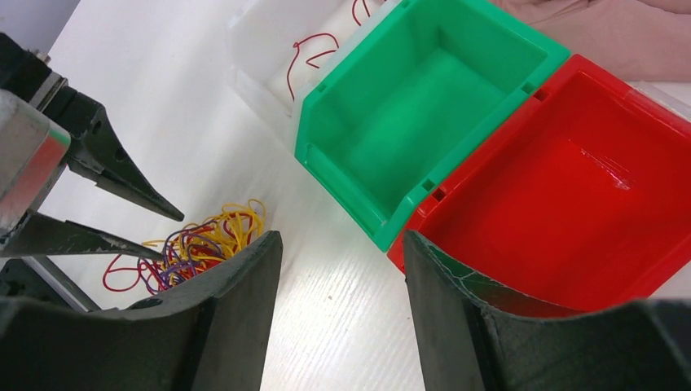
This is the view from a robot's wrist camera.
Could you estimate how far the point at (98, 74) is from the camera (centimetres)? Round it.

48

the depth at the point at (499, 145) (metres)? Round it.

0.22

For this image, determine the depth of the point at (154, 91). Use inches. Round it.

17

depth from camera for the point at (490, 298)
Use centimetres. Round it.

8

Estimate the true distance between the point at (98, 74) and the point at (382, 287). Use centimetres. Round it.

48

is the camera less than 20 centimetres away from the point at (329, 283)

Nope.

